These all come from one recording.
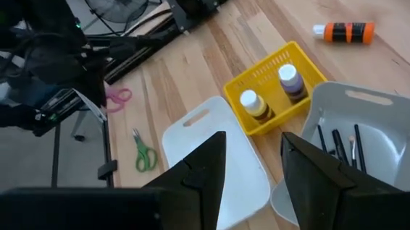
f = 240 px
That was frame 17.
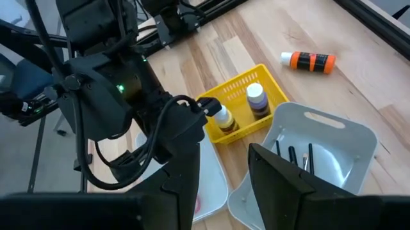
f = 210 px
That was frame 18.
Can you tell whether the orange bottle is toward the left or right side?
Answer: right
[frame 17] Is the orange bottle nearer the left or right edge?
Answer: right
